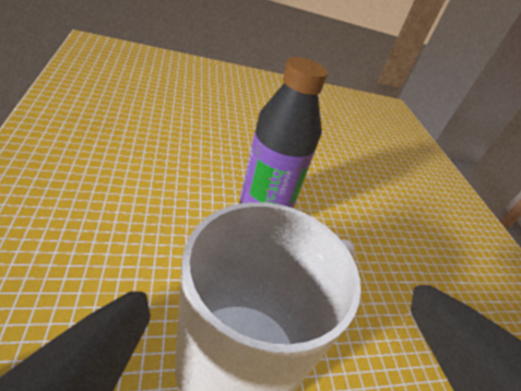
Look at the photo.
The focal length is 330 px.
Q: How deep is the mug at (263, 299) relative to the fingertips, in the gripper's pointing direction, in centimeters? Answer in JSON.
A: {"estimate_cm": 9.3}
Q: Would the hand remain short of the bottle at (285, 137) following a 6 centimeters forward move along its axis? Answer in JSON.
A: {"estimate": true}
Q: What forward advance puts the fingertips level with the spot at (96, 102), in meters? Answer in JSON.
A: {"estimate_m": 0.306}
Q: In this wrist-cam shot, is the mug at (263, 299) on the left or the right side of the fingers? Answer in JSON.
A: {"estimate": "left"}
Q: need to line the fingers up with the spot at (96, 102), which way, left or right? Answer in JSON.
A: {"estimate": "left"}
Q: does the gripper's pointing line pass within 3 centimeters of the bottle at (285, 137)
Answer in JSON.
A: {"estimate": false}
